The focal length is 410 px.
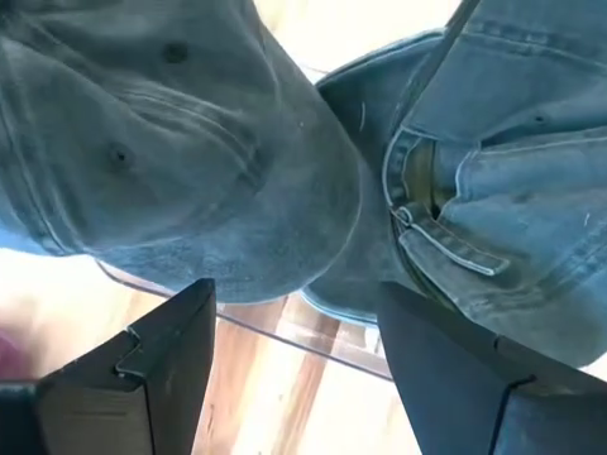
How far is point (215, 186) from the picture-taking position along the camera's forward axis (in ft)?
0.52

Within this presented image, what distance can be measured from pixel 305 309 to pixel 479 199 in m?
0.15

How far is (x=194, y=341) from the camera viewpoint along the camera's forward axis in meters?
0.08

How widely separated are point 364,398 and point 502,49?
243 millimetres

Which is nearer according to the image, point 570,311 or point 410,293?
point 410,293

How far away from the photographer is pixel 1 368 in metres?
0.27

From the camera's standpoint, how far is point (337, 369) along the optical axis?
313 millimetres

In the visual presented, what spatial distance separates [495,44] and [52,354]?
14.47 inches

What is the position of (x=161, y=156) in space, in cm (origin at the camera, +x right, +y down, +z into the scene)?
(-5.1, -2.6, 14.4)

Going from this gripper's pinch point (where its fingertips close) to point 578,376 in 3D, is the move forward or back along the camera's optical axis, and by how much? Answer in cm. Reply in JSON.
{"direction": "back", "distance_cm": 4.3}

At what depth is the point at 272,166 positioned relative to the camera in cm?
17.8

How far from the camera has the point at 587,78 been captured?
20.9 cm

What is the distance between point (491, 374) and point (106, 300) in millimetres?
319

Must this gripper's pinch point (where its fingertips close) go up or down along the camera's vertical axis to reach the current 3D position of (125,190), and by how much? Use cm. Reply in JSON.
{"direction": "up", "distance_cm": 3.3}

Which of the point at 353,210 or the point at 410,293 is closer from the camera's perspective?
the point at 410,293

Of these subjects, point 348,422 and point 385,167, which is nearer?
point 385,167

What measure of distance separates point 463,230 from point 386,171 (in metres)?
0.06

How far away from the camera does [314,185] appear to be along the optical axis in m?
0.20

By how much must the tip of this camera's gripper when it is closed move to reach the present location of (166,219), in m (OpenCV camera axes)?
(-0.052, -0.023, 0.041)

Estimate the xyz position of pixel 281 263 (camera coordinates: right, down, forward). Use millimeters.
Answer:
(-11, 17, 198)

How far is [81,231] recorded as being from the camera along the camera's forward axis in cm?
13.4

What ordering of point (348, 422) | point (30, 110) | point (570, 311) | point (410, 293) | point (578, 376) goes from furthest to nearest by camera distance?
point (348, 422)
point (570, 311)
point (30, 110)
point (410, 293)
point (578, 376)

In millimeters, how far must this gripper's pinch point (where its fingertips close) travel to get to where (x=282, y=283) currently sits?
94

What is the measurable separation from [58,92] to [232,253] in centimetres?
9.4

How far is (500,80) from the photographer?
0.22 m

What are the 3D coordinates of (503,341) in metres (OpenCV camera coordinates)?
(0.036, 0.021, 0.077)

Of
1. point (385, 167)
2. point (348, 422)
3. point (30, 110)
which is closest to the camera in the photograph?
point (30, 110)
